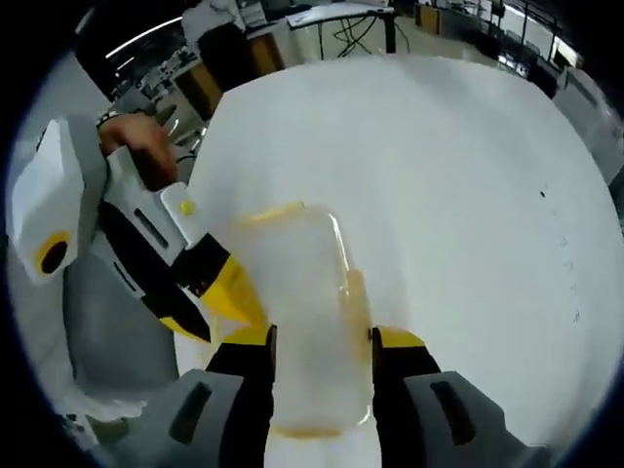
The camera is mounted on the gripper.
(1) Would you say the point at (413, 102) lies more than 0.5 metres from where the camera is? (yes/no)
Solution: No
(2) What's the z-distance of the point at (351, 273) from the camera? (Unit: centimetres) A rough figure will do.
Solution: 20 centimetres
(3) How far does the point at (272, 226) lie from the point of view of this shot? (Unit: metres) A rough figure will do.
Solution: 0.24 metres
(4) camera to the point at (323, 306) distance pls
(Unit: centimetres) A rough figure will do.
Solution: 20 centimetres
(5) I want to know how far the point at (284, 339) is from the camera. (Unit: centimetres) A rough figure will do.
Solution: 19 centimetres
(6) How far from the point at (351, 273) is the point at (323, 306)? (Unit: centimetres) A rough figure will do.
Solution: 4 centimetres
